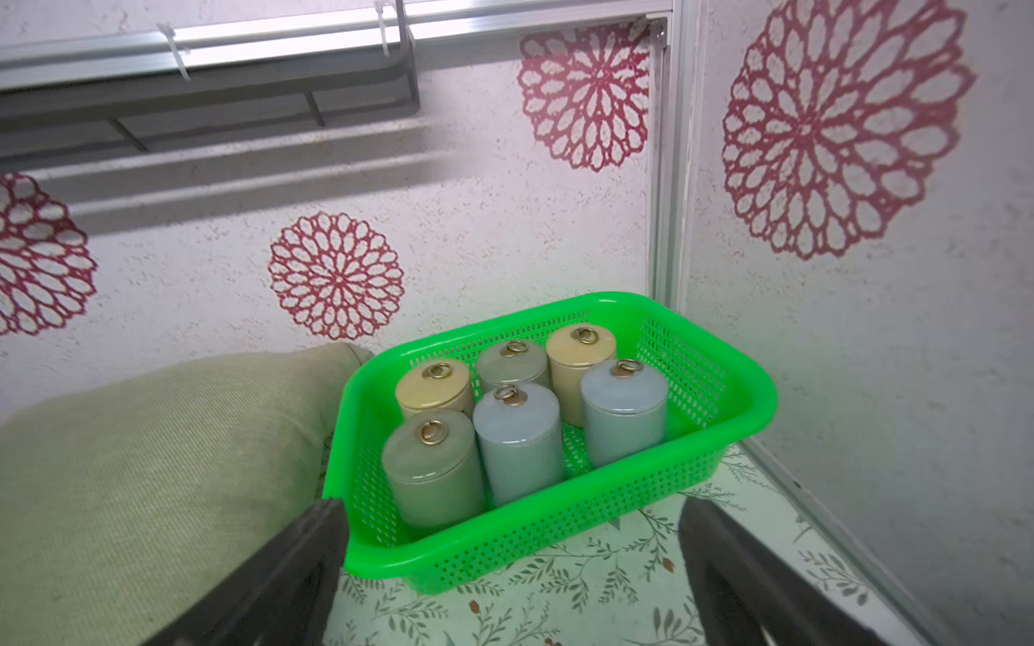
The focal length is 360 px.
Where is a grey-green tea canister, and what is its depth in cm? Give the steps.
Position in the image: (428, 456)
Edges: (389, 481), (478, 458)
Size in the image = √((478 − 389)² + (481 − 458)²) = 92 px
True size ≈ 7.2 cm
Distance = focal length × true size / size in the image = 360 × 7.2 / 92 = 28.2 cm
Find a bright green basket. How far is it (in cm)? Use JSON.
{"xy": [723, 391], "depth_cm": 35.1}
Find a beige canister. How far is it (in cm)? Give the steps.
Position in the image: (436, 384)
Edges: (396, 388), (472, 387)
Size in the image = √((472 − 396)² + (388 − 387)²) = 76 px
True size ≈ 8.3 cm
Distance = focal length × true size / size in the image = 360 × 8.3 / 76 = 39.3 cm
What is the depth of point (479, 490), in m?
0.321
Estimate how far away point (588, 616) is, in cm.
26.6
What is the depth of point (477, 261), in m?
0.528
